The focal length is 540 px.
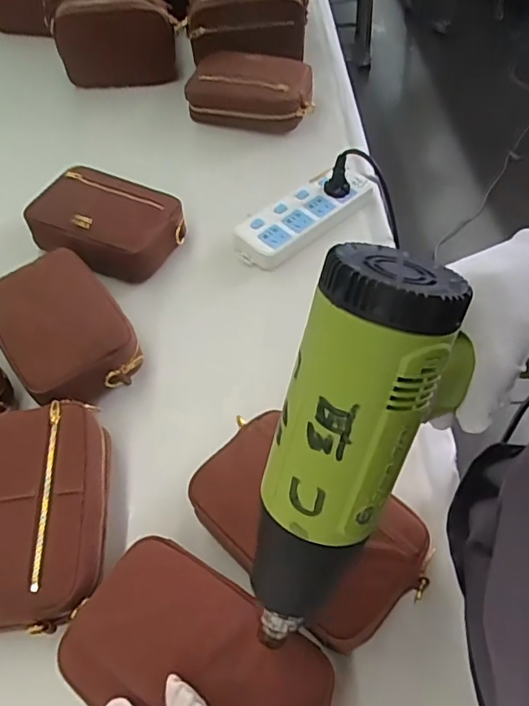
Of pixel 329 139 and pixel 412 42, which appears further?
pixel 412 42

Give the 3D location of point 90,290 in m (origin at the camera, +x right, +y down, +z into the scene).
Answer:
(-0.188, -0.067, 0.584)

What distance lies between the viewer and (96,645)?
40.0cm

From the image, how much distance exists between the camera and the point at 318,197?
711mm

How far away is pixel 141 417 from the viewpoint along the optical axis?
1.864ft

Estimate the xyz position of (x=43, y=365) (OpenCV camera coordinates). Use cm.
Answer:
(-22.2, 1.2, 54.0)

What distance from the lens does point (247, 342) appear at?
640mm

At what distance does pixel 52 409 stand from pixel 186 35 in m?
0.635

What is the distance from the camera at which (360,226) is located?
73.7cm

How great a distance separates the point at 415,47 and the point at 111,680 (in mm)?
2216

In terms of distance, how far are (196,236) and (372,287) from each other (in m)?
0.513

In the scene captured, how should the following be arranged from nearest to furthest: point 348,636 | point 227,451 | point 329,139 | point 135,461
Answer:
point 348,636 < point 227,451 < point 135,461 < point 329,139

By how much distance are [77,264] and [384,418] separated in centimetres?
46.5

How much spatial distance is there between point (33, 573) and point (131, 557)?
7.7 centimetres

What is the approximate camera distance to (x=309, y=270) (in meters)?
0.683

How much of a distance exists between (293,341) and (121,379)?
20.5 cm

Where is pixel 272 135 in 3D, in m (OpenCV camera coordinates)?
(0.013, -0.333, 0.830)

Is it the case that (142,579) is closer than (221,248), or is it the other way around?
(142,579)

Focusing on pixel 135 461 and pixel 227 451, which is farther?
pixel 135 461

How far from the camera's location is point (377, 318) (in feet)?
0.776

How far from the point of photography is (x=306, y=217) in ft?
2.281

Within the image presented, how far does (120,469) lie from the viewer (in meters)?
0.540

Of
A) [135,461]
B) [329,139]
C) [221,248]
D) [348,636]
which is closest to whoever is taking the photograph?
[348,636]
